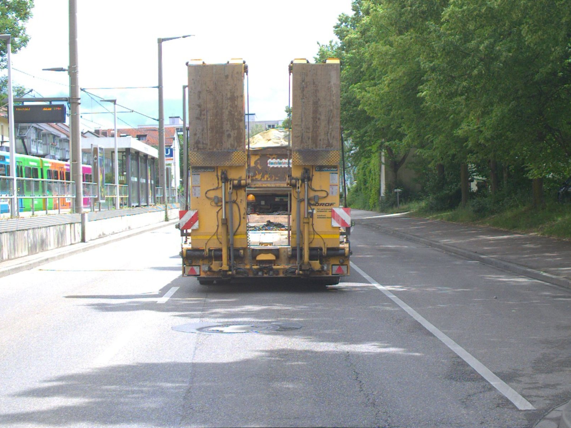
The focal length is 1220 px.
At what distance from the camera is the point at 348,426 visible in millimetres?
8129

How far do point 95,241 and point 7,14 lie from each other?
116 ft

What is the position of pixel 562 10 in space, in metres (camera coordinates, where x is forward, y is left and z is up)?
(18.35, -4.16, 3.04)

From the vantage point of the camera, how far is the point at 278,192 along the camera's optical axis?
1137 inches

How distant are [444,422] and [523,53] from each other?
17243 mm

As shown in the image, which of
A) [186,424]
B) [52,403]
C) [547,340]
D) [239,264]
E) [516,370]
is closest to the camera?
[186,424]

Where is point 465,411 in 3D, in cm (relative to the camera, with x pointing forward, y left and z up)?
(872, -128, -139)

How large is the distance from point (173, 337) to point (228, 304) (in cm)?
428

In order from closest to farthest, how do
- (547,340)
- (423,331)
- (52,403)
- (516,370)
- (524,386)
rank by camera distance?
(52,403), (524,386), (516,370), (547,340), (423,331)

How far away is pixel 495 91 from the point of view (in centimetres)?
2585

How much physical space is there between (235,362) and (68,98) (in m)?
25.3

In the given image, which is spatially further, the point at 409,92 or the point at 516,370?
the point at 409,92

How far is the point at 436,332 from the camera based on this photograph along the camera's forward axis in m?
13.5

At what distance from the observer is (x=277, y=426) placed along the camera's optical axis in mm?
8174

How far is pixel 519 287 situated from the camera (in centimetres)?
1973

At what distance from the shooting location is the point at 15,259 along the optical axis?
24946 millimetres

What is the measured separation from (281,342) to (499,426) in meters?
4.72

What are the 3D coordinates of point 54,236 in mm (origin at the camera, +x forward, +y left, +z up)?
(29259, 5529, -531)

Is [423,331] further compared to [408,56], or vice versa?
[408,56]

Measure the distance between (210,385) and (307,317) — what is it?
5.37 meters

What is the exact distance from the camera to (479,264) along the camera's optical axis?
86.1 ft

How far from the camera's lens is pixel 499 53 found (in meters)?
24.4

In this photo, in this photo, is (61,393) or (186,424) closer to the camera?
(186,424)
